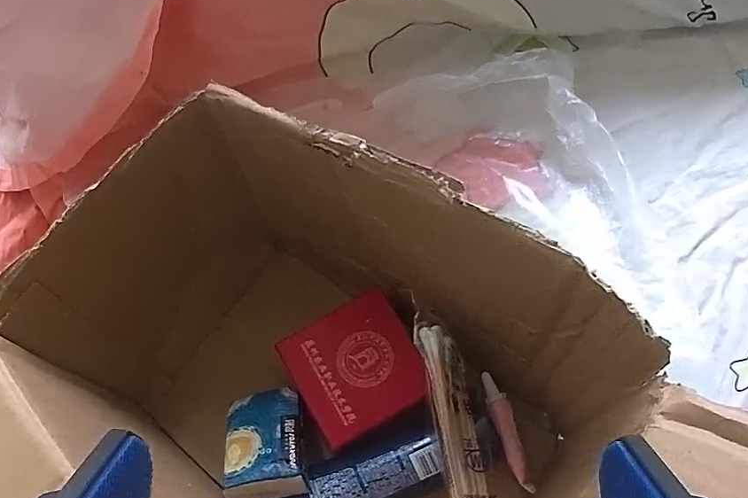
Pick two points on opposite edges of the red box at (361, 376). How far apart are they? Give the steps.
Physical size ≈ 6.7 cm
Opposite edges: (326, 316), (387, 420)
Apparent size = √((387 − 326)² + (420 − 316)²) = 121 px
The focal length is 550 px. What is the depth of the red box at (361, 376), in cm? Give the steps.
Distance from the camera = focal length × physical size ÷ apparent size = 550 × 6.7 ÷ 121 = 30.5 cm
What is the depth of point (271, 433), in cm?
28.2
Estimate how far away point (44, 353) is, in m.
0.239
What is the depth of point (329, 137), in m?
0.218
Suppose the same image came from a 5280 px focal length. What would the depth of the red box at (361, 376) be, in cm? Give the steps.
Distance from the camera = focal length × physical size ÷ apparent size = 5280 × 6.7 ÷ 121 = 292.4 cm
